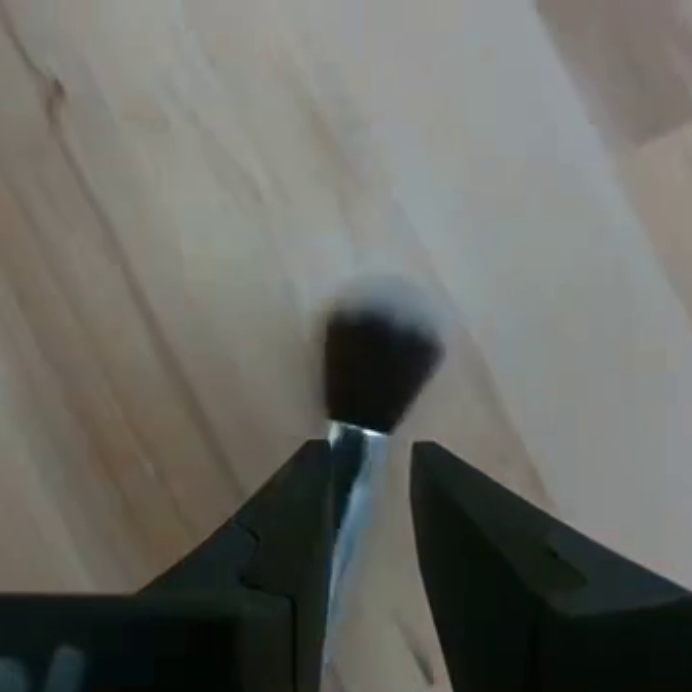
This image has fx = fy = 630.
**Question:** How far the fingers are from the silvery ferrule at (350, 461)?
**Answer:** 0.015 meters.

